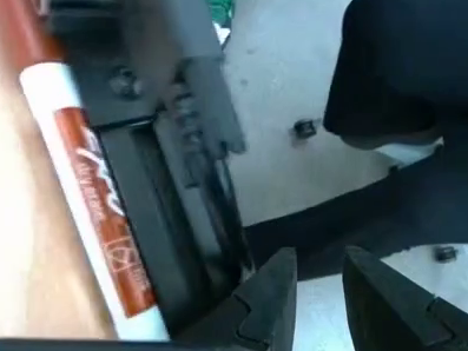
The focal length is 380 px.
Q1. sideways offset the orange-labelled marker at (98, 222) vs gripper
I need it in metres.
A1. For the orange-labelled marker at (98, 222): 0.049 metres to the left.

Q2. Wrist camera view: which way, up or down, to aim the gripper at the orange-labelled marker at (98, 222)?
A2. Move up in the image.

